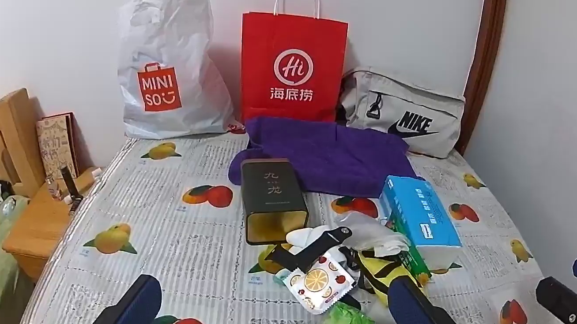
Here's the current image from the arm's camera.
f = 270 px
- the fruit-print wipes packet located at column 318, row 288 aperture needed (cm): 6.5
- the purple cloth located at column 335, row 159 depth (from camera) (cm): 54.4
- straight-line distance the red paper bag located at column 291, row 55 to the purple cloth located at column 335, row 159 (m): 0.244
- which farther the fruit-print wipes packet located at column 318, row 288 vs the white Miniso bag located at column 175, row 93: white Miniso bag
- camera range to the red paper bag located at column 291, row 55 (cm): 52.4
